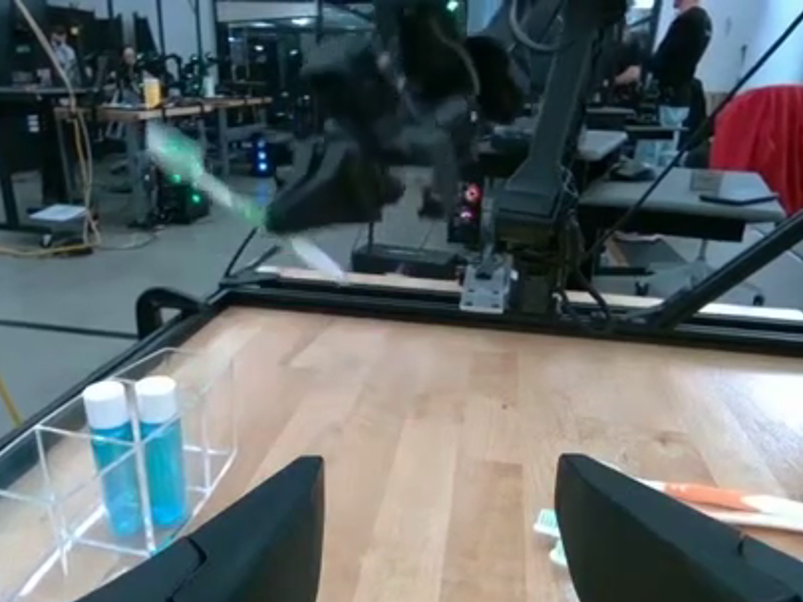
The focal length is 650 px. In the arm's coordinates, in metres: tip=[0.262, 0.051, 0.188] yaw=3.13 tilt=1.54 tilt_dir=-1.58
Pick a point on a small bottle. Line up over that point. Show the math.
Small bottle: pixel (158, 388)
Spot straight below the gripper: below the picture
Error right in the picture ~ -0.136 m
Error up in the picture ~ 0.239 m
Picture right, in the arm's axes = (cos(yaw), sin(yaw)) = (cos(3.13), sin(3.13)) = (-1.000, 0.012)
Picture up, in the arm's axes = (-sin(yaw), cos(yaw)) = (-0.012, -1.000)
Move = error right * picture right + error up * picture up = -0.136 * (-1.000, 0.012) + 0.239 * (-0.012, -1.000) = (0.133, -0.241) m
Target = tip + move = (0.262, 0.051) + (0.133, -0.241) = (0.395, -0.190) m
Length of the move = sqrt(0.133**2 + (-0.241)**2) = 0.275 m
Lined up to begin with (within 0.02 m)? 0.275 >= 0.02, so no
